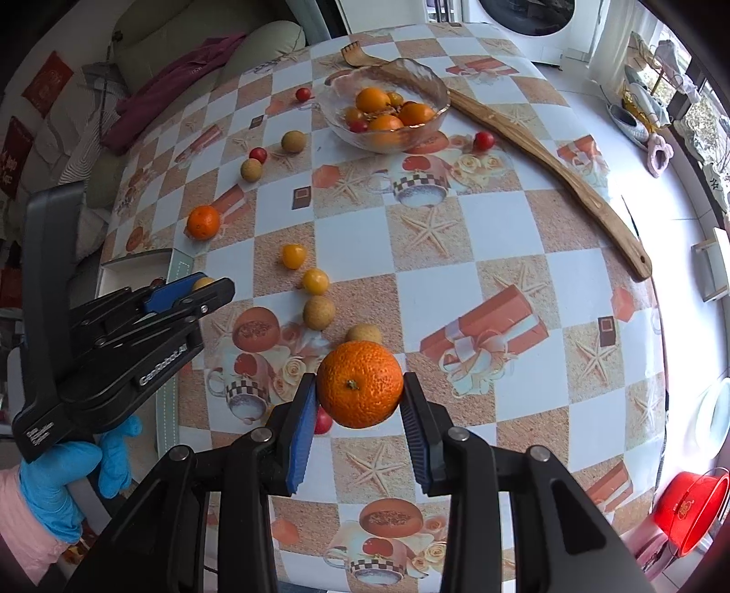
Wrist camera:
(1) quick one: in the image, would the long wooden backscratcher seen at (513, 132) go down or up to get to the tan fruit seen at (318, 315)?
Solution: down
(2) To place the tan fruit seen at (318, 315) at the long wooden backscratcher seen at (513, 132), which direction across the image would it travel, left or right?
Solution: right
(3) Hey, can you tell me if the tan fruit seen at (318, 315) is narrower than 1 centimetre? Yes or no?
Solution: No.
